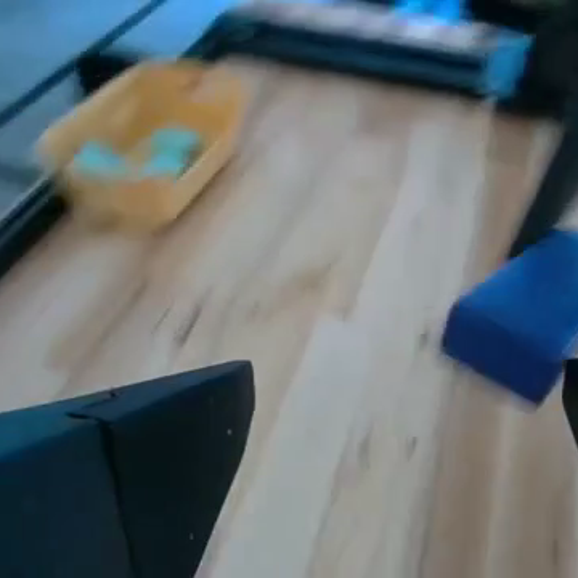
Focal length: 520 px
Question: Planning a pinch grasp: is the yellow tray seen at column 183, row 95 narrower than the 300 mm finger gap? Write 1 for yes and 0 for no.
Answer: 1

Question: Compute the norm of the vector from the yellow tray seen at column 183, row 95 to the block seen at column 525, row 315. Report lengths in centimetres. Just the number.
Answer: 44.2

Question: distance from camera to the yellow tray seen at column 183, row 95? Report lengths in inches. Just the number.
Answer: 18.4

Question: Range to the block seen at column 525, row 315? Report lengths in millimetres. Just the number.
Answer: 117

